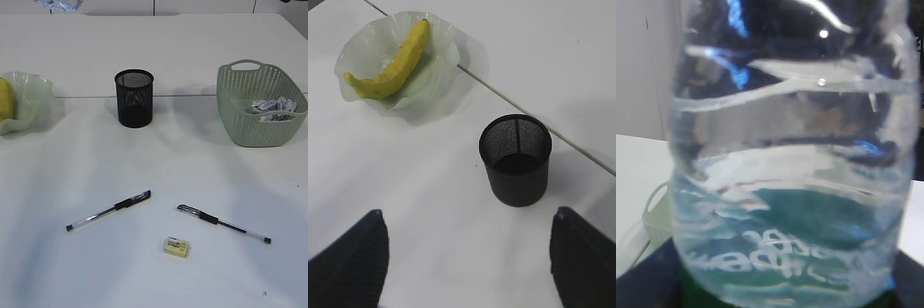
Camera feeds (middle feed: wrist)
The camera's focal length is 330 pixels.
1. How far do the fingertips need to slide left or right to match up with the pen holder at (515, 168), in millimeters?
Best guess: 75 mm right.
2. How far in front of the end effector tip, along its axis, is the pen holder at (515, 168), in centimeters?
It's 31.3 cm.
